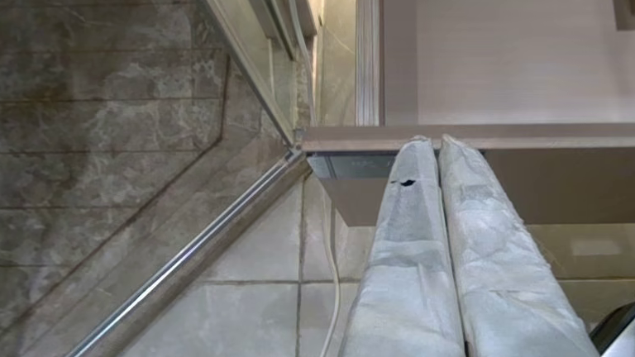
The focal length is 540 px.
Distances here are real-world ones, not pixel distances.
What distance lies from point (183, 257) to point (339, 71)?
340mm

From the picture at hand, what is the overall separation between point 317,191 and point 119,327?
296 mm

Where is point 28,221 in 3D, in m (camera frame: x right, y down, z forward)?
(-0.377, 0.057, 0.748)

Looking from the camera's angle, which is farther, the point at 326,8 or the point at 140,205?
the point at 326,8

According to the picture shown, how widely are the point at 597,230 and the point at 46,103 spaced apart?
78.1 cm

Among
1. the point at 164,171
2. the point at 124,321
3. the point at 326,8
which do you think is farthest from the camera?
the point at 326,8

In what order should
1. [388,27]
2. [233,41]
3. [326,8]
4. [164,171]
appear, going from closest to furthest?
[233,41]
[388,27]
[164,171]
[326,8]

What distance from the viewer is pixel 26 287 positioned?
0.724 metres

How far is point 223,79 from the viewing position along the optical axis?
788 mm

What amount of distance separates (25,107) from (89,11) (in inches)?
6.57

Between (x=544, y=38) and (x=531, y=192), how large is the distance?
20.8 cm

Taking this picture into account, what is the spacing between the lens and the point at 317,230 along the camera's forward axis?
2.395ft

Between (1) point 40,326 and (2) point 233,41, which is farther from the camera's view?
(1) point 40,326

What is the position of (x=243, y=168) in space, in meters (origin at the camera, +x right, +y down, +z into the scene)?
(-0.099, -0.013, 0.730)

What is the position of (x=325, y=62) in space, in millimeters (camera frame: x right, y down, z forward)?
(11, -172, 804)

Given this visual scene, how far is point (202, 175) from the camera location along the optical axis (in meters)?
0.742

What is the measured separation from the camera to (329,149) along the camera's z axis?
29.0 cm

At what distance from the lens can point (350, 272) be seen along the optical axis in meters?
0.706

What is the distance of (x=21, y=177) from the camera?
0.768 metres

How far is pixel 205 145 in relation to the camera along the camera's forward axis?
0.758m

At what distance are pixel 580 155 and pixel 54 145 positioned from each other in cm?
70.3

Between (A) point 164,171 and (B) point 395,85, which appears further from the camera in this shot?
(A) point 164,171

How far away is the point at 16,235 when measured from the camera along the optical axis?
2.444 ft
